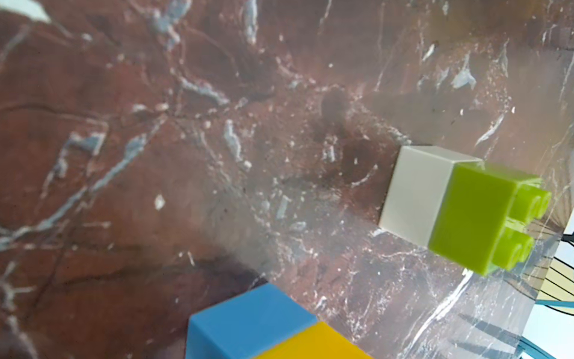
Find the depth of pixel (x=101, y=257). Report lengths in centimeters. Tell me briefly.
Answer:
That's 7.8 centimetres.
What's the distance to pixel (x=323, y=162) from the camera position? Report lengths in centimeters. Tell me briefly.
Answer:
It's about 13.0 centimetres away.
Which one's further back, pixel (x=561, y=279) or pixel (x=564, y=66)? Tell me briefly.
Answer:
Pixel (x=561, y=279) is the farther one.
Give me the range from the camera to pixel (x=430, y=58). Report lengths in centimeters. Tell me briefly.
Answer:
16.2 centimetres from the camera.
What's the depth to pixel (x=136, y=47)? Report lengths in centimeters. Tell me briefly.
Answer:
Around 7.0 centimetres.
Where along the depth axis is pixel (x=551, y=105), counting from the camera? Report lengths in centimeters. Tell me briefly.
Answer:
Depth: 32.3 centimetres.
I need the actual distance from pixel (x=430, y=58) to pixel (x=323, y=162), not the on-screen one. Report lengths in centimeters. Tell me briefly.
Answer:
Roughly 6.3 centimetres.
